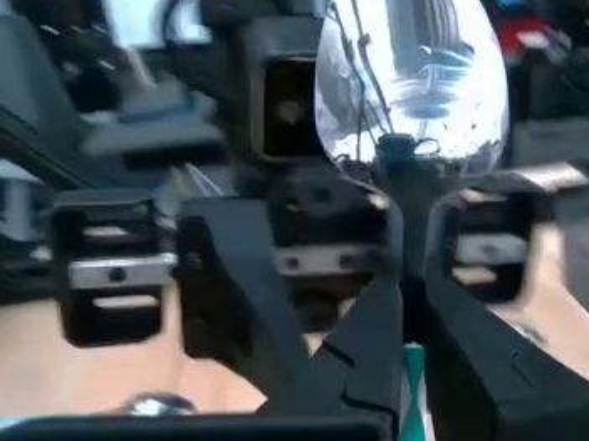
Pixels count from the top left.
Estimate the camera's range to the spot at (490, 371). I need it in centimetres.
6.5 centimetres
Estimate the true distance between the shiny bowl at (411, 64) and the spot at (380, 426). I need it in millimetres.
86 millimetres
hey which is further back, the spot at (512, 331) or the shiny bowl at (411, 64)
The shiny bowl at (411, 64)
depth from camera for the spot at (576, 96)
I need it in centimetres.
333.6 centimetres
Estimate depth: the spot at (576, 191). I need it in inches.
26.1 inches
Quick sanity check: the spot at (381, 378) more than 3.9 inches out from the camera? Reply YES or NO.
NO
